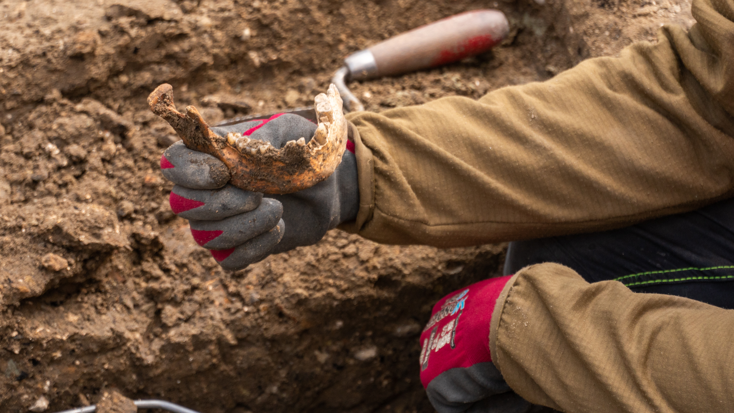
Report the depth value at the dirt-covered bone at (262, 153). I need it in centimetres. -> Somewhere near 40 centimetres.
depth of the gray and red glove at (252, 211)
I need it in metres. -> It's 0.42 metres away.
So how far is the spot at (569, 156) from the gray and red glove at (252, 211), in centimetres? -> Around 21 centimetres, point to point.
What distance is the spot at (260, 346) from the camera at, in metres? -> Around 0.57 metres.
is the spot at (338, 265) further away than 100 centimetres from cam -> no
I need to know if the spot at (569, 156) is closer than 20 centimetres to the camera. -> no
